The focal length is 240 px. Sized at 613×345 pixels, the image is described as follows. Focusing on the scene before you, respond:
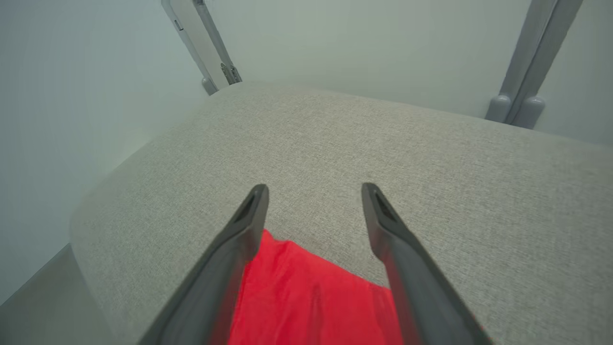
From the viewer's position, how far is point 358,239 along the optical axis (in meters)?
0.207

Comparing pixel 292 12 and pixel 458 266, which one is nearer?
pixel 458 266

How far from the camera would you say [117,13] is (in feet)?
1.902

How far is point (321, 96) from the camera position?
1.252 ft

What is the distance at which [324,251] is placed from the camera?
209 mm

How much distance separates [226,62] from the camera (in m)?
0.883

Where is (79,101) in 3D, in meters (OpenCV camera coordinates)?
(-0.559, -0.172, 0.556)

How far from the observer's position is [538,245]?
177 millimetres

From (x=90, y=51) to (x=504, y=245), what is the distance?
2.824ft

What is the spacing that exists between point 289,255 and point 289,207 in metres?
0.057

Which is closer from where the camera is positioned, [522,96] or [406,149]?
[406,149]

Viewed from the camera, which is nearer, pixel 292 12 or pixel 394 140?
pixel 394 140

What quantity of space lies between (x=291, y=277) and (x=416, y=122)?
22.7 centimetres

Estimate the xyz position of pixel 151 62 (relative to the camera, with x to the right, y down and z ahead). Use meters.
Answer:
(-0.459, -0.321, 0.682)

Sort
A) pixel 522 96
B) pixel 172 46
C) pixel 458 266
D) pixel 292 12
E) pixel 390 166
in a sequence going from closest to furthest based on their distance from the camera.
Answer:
pixel 458 266 → pixel 390 166 → pixel 522 96 → pixel 292 12 → pixel 172 46

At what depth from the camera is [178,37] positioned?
0.736 meters

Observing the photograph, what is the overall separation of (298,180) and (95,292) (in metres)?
0.263

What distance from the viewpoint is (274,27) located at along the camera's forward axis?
671 millimetres

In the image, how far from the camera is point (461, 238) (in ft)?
0.631

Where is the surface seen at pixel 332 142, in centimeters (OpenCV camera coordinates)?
(3.3, -3.8, 30.7)

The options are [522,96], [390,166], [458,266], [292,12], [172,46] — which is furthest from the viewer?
[172,46]

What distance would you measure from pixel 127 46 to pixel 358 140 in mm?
708

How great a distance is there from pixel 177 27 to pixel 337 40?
512 mm
